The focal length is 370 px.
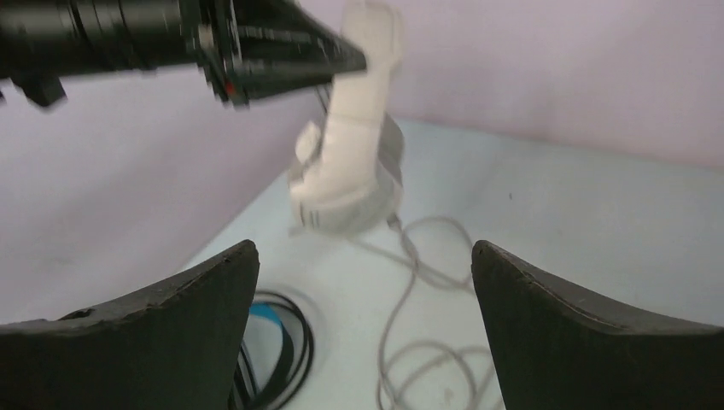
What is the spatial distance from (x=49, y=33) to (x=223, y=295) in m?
0.194

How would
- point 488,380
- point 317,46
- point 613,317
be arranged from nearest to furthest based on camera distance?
point 613,317 → point 317,46 → point 488,380

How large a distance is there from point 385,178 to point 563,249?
0.312 metres

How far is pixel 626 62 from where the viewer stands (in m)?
0.469

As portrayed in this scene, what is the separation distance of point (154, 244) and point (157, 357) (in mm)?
701

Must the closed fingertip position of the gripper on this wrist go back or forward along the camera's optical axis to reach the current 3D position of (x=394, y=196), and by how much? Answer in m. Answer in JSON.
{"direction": "forward", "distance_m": 0.155}

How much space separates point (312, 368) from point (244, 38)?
385 millimetres

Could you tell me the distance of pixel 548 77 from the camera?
1.778ft

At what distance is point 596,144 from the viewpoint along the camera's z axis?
569 millimetres

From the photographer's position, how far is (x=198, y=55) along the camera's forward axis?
0.201 m

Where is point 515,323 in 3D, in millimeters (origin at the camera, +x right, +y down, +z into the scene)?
(43, 34, 105)

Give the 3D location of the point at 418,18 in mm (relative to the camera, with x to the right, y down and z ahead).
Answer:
(89, -310, 607)

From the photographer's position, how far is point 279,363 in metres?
0.426

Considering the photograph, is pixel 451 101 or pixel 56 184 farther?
pixel 451 101

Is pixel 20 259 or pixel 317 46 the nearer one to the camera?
pixel 317 46

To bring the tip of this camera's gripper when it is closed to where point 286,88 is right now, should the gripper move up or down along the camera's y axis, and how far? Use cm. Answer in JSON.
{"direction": "up", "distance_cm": 9.4}

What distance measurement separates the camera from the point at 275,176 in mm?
852

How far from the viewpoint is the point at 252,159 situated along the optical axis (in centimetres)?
79.4

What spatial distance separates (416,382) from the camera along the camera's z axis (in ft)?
1.347

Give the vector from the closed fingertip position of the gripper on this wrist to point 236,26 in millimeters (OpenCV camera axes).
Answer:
(-74, -122, 62)

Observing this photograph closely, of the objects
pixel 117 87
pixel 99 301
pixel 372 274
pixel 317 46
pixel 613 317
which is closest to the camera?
pixel 613 317

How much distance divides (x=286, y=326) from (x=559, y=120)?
52.0 centimetres

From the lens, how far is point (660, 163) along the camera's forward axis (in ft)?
1.709

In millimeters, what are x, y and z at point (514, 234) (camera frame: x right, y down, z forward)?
(207, 40, 508)

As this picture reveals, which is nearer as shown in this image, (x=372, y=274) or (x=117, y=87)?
(x=372, y=274)

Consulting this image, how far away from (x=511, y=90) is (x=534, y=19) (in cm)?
11.8

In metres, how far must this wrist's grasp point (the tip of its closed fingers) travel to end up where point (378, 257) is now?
0.403
